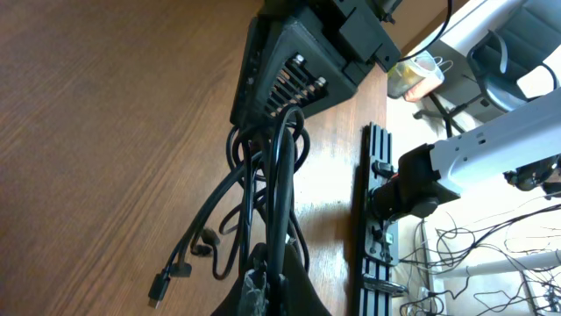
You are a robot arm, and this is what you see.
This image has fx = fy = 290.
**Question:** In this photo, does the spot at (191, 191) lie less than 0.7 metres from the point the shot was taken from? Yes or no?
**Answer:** Yes.

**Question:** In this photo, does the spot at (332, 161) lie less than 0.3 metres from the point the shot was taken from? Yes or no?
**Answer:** No.

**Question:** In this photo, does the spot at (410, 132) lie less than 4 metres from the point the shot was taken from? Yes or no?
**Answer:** Yes.

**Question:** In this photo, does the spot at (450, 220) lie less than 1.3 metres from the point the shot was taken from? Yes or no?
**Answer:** No.

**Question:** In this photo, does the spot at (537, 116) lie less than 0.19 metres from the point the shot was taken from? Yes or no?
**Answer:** No.

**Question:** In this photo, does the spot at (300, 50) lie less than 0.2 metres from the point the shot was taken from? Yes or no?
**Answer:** Yes.

